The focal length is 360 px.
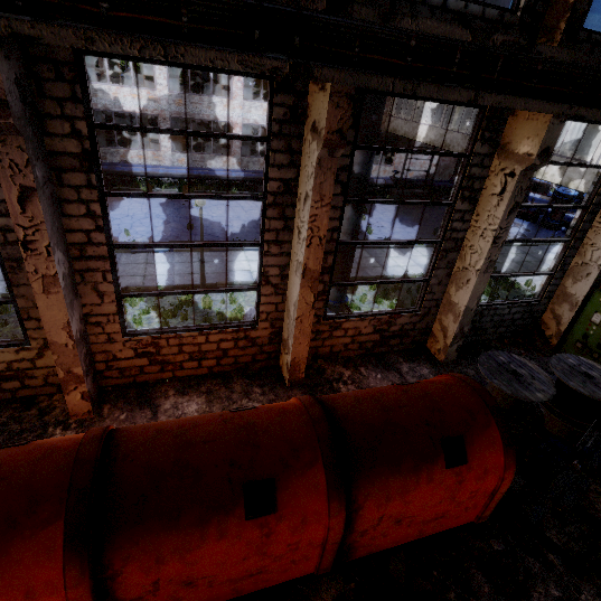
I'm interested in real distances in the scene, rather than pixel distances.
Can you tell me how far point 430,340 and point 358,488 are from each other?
6399 millimetres

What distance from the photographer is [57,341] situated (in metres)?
6.38

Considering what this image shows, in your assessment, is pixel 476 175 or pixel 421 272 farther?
pixel 421 272

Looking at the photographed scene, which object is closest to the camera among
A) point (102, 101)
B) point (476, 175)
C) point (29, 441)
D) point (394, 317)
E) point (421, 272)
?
point (29, 441)

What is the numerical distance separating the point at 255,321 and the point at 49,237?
14.1 feet

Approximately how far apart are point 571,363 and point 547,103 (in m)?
5.86

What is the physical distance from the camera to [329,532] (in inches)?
193

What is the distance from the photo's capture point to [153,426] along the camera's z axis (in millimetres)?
5111

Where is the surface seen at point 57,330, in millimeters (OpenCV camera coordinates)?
(-4186, 510, 6269)

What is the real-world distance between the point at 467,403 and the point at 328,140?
192 inches

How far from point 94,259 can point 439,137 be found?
20.8m

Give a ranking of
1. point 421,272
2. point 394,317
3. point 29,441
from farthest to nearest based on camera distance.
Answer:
point 421,272, point 394,317, point 29,441

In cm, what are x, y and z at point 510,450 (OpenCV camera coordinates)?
(336, 238, 575)

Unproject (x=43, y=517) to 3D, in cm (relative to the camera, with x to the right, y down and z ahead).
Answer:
(-278, 234, 400)

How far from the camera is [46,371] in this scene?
24.7ft

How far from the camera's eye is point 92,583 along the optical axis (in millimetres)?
4015

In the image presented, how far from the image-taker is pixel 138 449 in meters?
4.66

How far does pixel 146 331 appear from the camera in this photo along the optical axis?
776 centimetres

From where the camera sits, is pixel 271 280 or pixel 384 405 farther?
pixel 271 280

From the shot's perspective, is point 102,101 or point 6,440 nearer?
point 6,440

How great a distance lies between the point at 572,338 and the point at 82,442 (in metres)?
12.4

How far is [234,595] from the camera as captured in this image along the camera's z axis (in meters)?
5.16

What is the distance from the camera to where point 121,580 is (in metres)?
4.16
